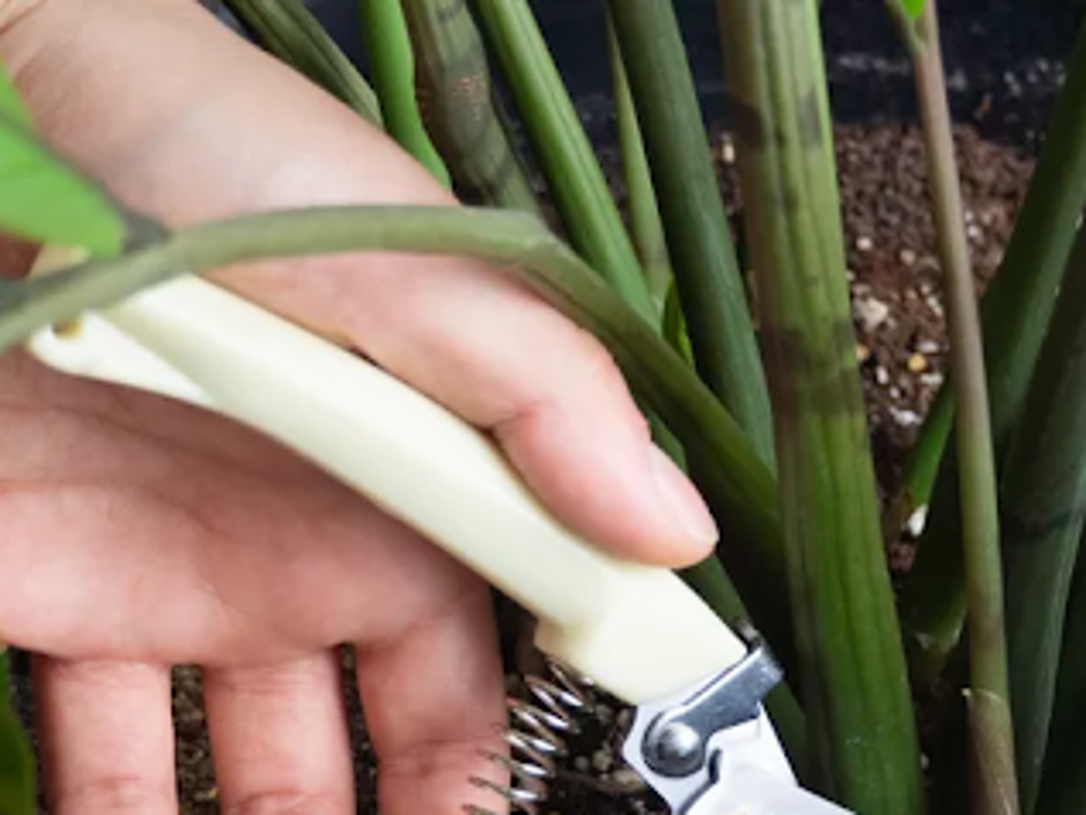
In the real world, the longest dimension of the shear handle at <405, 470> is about 106 mm.
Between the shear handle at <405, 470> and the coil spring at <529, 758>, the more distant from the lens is the coil spring.
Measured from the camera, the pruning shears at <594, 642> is 384 mm away.
